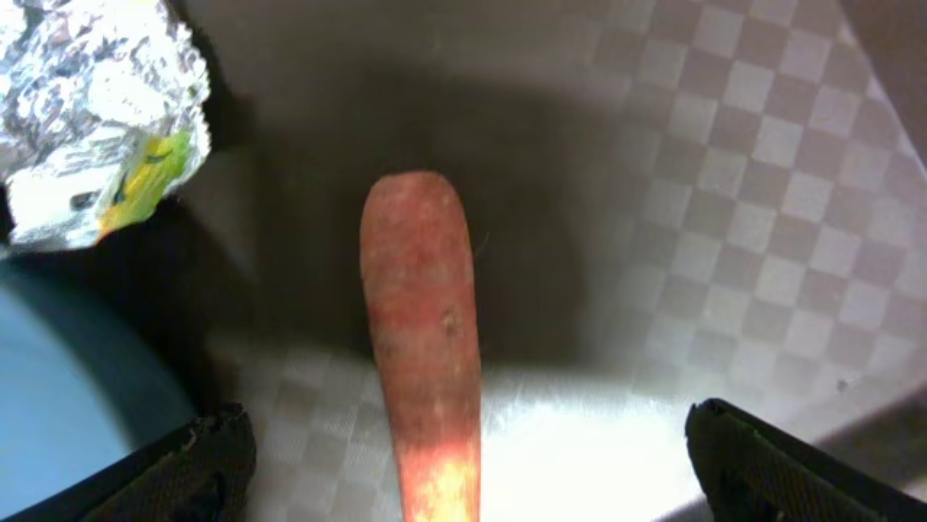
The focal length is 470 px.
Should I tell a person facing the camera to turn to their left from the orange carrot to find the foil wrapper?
no
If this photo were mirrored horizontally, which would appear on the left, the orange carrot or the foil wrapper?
the orange carrot
